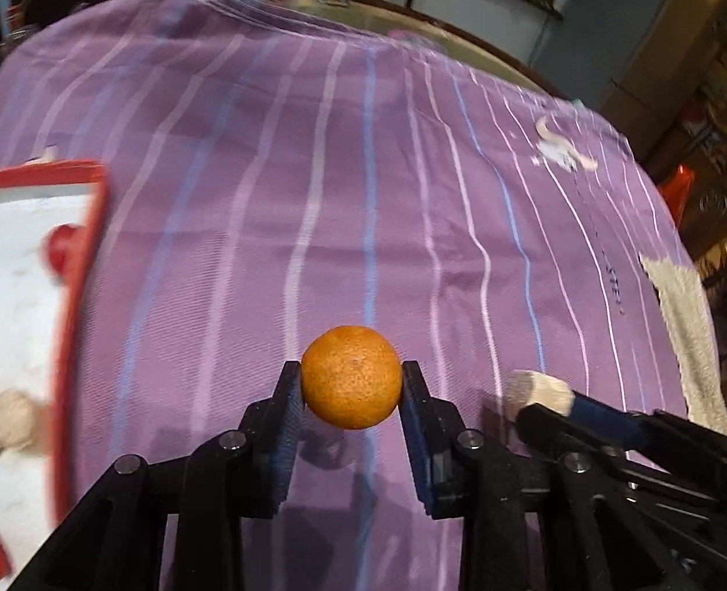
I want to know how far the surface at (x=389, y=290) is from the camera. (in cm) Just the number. 21.8
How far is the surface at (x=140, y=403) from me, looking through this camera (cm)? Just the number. 14.9
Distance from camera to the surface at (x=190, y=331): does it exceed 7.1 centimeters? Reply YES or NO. YES
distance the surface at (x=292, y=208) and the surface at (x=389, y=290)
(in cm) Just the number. 8.4
